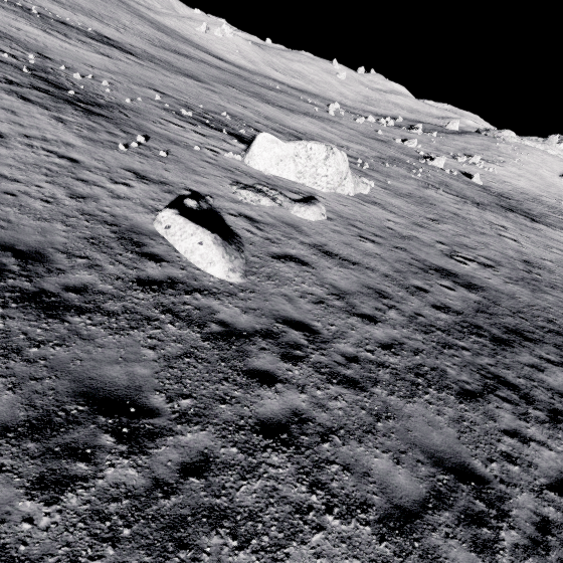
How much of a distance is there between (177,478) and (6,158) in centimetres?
1031

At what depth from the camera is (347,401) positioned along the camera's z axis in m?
6.02

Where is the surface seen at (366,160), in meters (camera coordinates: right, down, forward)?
(8.38, -11.90, 32.17)

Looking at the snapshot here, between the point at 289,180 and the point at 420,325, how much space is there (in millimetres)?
10857

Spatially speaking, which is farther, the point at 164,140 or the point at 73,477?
the point at 164,140

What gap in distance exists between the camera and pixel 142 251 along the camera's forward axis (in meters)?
7.87

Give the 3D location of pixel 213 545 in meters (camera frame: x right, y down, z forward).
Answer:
(-0.76, 2.97, 3.51)

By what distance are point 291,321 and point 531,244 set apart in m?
25.7

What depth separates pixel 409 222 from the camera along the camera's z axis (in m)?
19.5

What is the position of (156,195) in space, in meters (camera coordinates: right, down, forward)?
(-4.06, -2.77, 10.59)

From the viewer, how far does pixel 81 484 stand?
3.59 meters

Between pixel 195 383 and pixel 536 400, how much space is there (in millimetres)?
8813

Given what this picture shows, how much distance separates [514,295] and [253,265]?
43.3ft

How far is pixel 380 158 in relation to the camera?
35.6 meters

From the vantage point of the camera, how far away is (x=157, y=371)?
205 inches

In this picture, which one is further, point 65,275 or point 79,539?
point 65,275

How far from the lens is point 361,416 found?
5.82 m

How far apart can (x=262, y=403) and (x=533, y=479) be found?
5.45m

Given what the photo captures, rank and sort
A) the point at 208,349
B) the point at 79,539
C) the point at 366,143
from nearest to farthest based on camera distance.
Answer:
the point at 79,539
the point at 208,349
the point at 366,143

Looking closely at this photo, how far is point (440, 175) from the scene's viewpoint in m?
40.4

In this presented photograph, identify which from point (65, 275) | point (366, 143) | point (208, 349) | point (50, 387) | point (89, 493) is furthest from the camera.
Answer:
point (366, 143)

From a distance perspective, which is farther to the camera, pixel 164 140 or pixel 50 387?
pixel 164 140

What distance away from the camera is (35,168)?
943 cm
